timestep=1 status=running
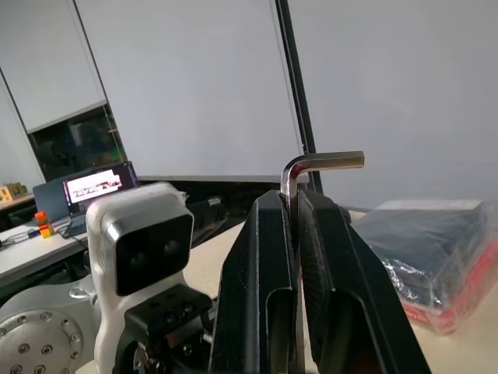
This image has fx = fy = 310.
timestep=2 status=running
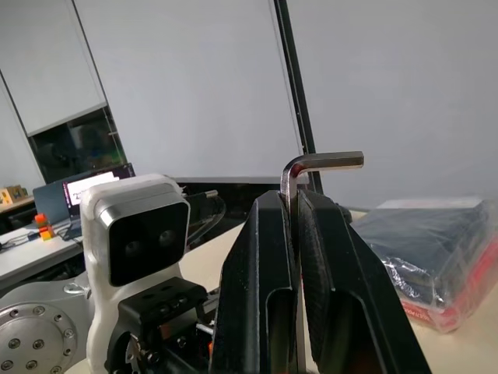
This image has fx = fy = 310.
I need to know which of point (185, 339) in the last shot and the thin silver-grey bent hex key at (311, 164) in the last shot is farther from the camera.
point (185, 339) in the last shot
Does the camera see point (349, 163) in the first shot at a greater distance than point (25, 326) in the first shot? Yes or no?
no
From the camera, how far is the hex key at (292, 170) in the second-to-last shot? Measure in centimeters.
9.8 cm
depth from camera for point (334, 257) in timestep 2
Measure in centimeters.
6.4 cm
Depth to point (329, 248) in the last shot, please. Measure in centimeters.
6.6 cm
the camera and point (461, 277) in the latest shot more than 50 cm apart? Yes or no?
no
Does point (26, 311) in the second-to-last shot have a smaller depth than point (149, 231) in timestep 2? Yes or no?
no
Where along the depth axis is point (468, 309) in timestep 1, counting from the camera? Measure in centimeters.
36.3 cm
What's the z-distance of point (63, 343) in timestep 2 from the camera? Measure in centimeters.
19.2 cm
